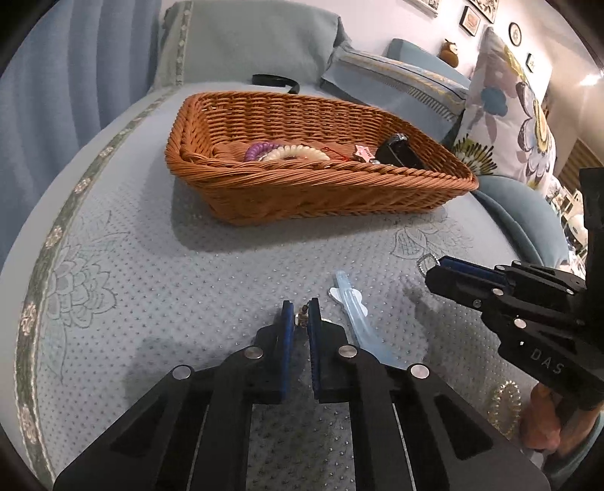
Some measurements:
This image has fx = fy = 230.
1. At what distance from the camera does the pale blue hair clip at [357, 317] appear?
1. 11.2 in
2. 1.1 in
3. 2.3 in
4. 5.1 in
4.
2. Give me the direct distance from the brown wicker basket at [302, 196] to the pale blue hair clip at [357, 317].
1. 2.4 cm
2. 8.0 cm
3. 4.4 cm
2.
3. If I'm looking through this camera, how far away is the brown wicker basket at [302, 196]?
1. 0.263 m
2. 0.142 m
2.
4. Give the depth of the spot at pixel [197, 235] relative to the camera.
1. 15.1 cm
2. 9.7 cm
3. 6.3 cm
1.
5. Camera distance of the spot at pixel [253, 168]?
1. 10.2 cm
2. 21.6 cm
1.
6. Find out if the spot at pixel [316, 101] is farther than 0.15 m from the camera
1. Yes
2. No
1.
